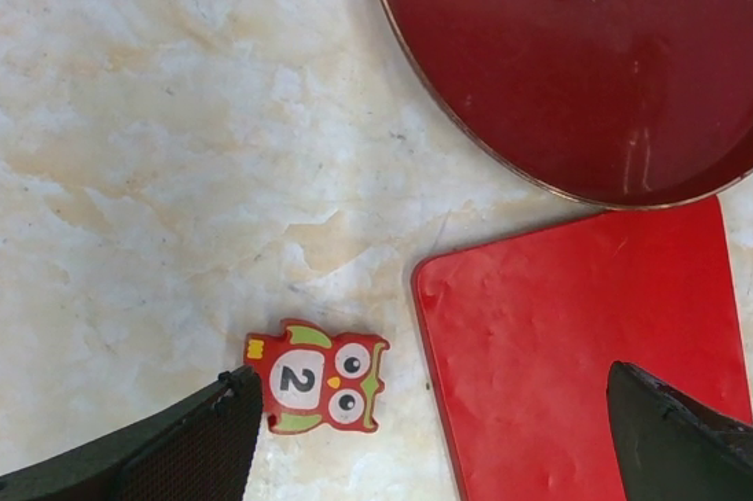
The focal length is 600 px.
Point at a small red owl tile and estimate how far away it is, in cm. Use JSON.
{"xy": [316, 369], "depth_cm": 28.9}
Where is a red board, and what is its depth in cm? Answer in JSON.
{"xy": [597, 291], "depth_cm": 34.6}
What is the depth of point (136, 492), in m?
0.09
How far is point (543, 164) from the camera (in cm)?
33.2
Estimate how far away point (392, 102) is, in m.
0.31
